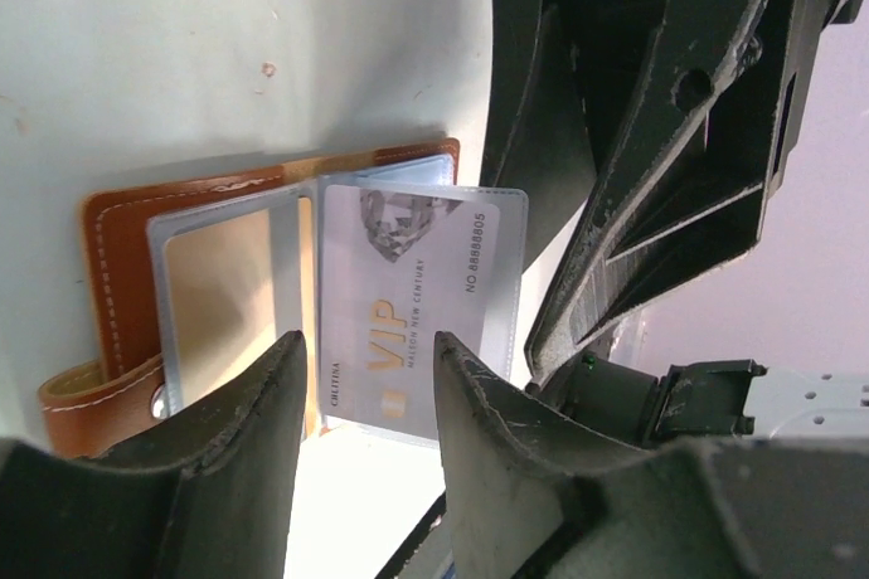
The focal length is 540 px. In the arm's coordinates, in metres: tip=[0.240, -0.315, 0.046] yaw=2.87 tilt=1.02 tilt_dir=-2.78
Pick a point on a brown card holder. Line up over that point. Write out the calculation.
Brown card holder: pixel (95, 399)
Going straight down, the gripper lands at: (287, 315)
Error right in the picture ≈ -0.062 m
Error up in the picture ≈ 0.003 m
Picture right, in the arm's axes = (cos(yaw), sin(yaw)) = (cos(2.87), sin(2.87)) = (-0.963, 0.268)
Picture up, in the arm's axes = (-sin(yaw), cos(yaw)) = (-0.268, -0.963)
Move = error right × picture right + error up × picture up = -0.062 × (-0.963, 0.268) + 0.003 × (-0.268, -0.963) = (0.059, -0.020) m
New position = tip + move = (0.240, -0.315) + (0.059, -0.020) = (0.299, -0.335) m
Length of the move = √(0.059² + (-0.020)²) = 0.062 m
Lined up before moving (within 0.02 m)? 0.062 ≥ 0.02, so no
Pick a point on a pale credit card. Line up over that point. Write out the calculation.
Pale credit card: pixel (406, 267)
Going straight down, the gripper lands at: (287, 315)
Error right in the picture ≈ 0.026 m
Error up in the picture ≈ 0.014 m
Picture right, in the arm's axes = (cos(yaw), sin(yaw)) = (cos(2.87), sin(2.87)) = (-0.963, 0.268)
Picture up, in the arm's axes = (-sin(yaw), cos(yaw)) = (-0.268, -0.963)
Move = error right × picture right + error up × picture up = 0.026 × (-0.963, 0.268) + 0.014 × (-0.268, -0.963) = (-0.029, -0.007) m
New position = tip + move = (0.240, -0.315) + (-0.029, -0.007) = (0.211, -0.322) m
Length of the move = √((-0.029)² + (-0.007)²) = 0.030 m
Lined up before moving (within 0.02 m)? 0.030 ≥ 0.02, so no
